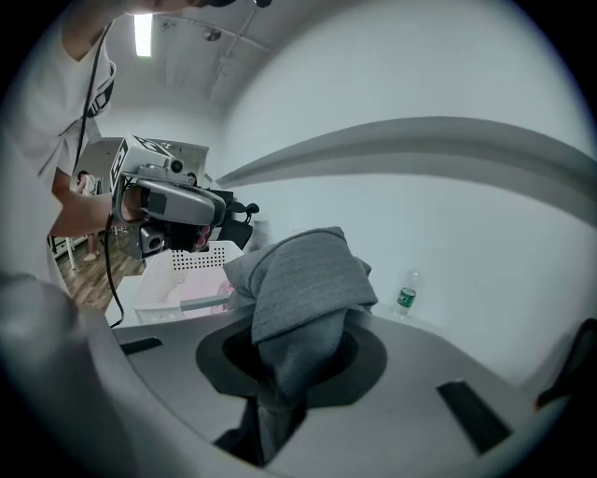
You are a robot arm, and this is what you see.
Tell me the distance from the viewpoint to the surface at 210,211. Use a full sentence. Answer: From the viewpoint of this photo, the surface at 210,211 is 11.4 cm away.
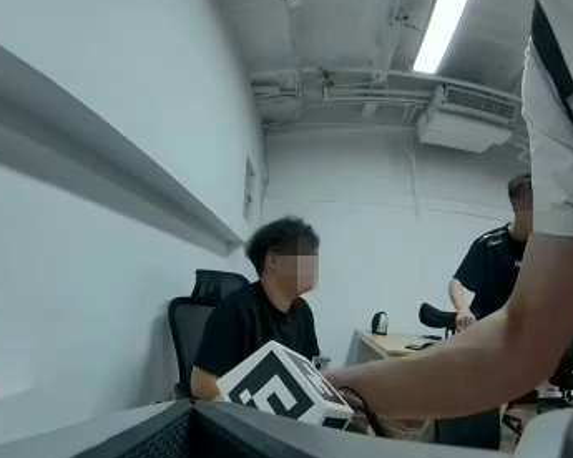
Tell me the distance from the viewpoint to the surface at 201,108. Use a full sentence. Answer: From the viewpoint of this photo, the surface at 201,108 is 117.3 cm away.
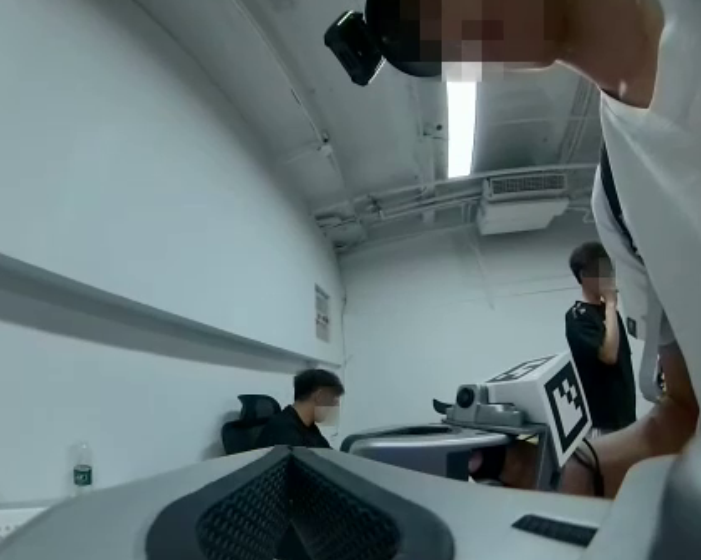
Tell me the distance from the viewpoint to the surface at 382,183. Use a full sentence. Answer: From the viewpoint of this photo, the surface at 382,183 is 281.2 cm away.
